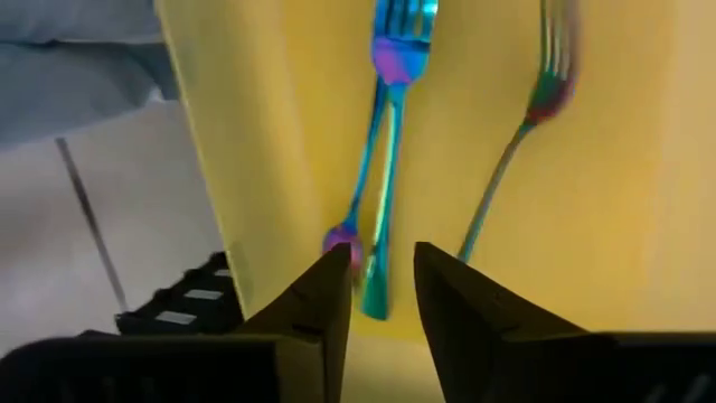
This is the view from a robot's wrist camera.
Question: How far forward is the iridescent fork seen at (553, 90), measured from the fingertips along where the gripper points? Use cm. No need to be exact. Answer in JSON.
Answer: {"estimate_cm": 6}

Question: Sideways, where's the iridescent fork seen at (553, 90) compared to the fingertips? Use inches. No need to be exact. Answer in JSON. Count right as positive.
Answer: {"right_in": 3}

